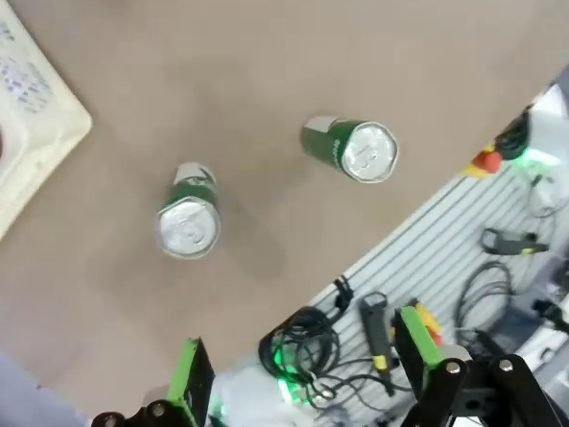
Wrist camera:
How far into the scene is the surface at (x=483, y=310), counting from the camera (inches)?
28.8 inches.
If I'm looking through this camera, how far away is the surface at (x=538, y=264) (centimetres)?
74.5 centimetres.
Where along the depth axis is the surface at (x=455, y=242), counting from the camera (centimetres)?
66.0 centimetres.
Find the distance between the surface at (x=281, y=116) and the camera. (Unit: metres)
0.398 metres.
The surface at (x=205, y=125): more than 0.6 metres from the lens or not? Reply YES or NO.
NO.
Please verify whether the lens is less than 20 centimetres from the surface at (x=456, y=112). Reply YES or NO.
NO.
